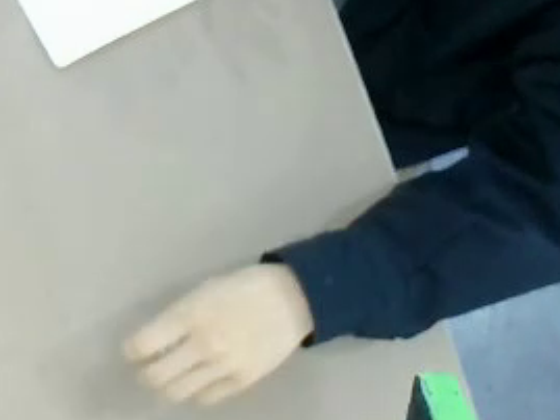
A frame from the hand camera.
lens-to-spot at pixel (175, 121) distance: 24.2 inches
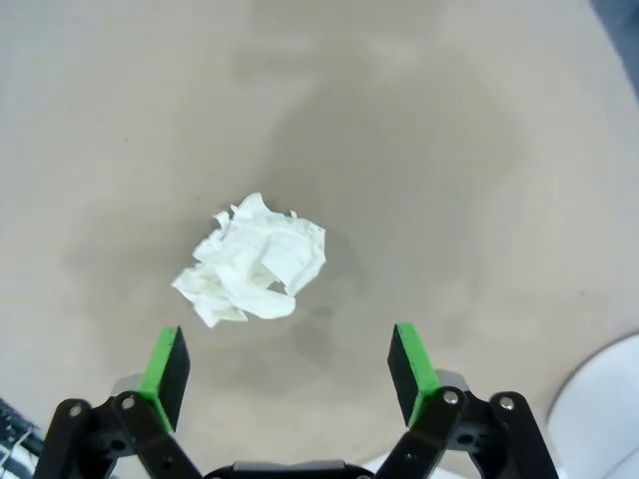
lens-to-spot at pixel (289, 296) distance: 6.3 inches
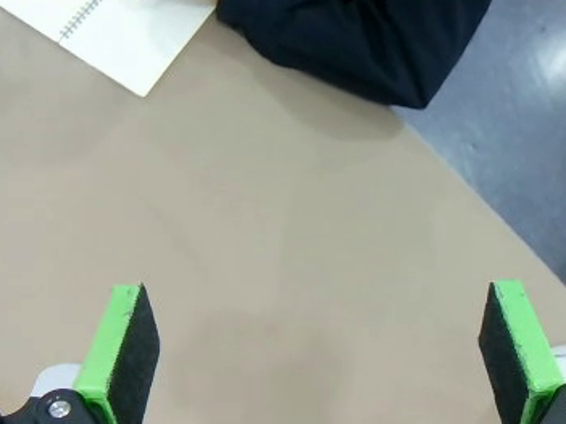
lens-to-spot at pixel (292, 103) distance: 27.2 inches
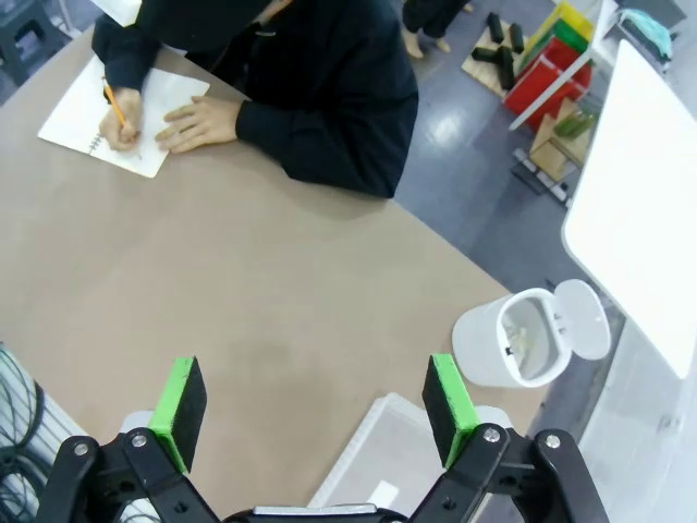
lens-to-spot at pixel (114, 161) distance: 22.2 inches
